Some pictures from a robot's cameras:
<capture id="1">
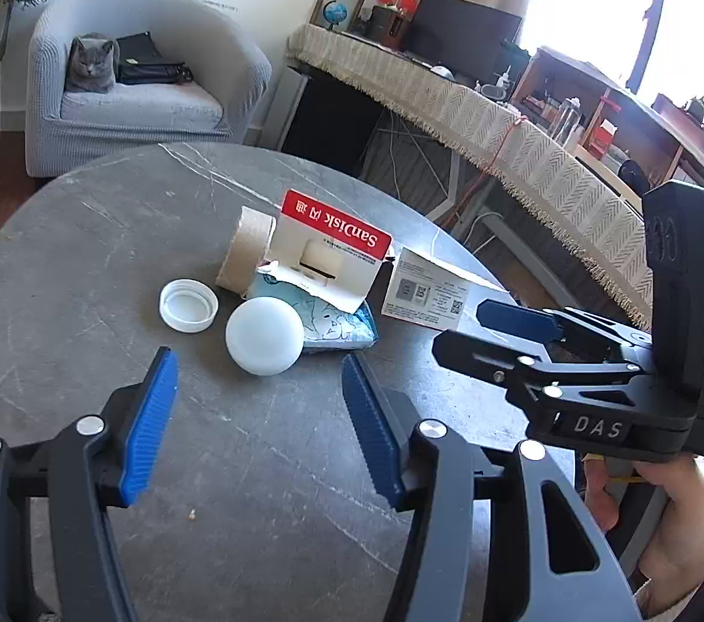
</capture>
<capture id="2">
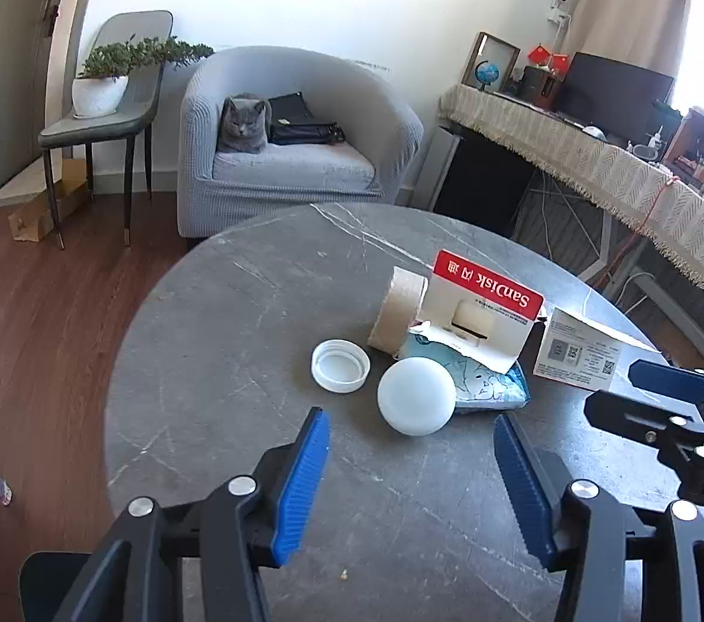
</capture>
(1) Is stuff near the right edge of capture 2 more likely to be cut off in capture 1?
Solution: no
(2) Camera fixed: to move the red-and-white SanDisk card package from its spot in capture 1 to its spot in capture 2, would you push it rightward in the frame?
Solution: yes
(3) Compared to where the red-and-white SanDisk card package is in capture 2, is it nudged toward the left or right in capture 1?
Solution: left
